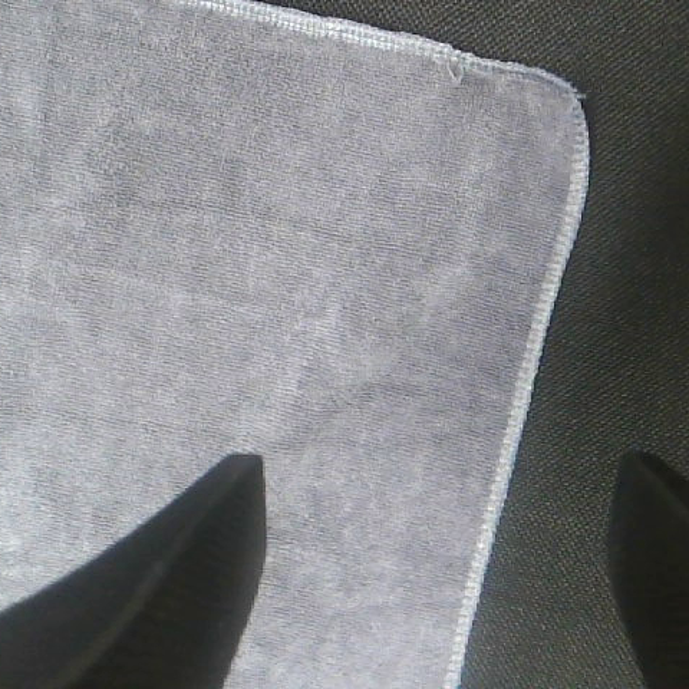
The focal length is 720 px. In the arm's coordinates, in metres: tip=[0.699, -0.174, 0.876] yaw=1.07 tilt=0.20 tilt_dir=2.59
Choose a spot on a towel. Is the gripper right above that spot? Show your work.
Towel: pixel (267, 286)
Going straight down, the gripper lands at: (426, 349)
Gap right in the picture ≈ -0.054 m
Gap up in the picture ≈ 0.022 m
Picture right, in the arm's axes = (cos(yaw), sin(yaw)) = (cos(1.07), sin(1.07)) = (0.480, 0.877)
Picture up, in the arm's axes = (-sin(yaw), cos(yaw)) = (-0.877, 0.480)
Move = gap right × picture right + gap up × picture up = -0.054 × (0.480, 0.877) + 0.022 × (-0.877, 0.480) = (-0.045, -0.037) m
Target = tip + move = (0.699, -0.174) + (-0.045, -0.037) = (0.654, -0.211) m
Distance to move = √((-0.045)² + (-0.037)²) = 0.058 m
Lined up (within 0.02 m)? 0.058 ≥ 0.02, so no
